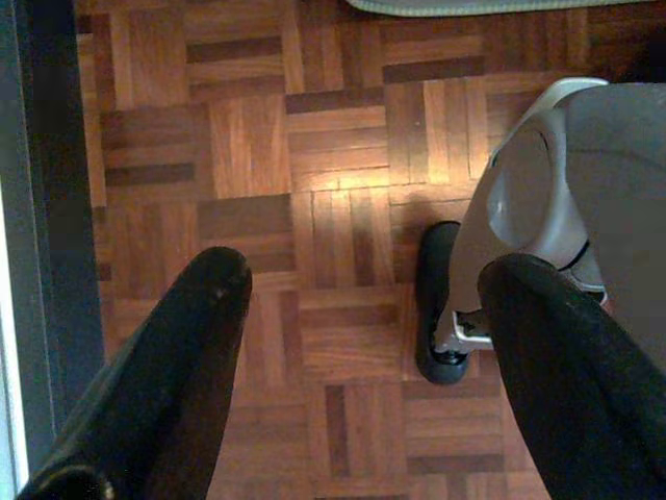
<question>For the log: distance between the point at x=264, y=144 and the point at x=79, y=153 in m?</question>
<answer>0.248 m</answer>
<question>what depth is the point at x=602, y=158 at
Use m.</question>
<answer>0.167 m</answer>
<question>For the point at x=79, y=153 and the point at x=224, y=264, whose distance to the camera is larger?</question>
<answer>The point at x=79, y=153</answer>
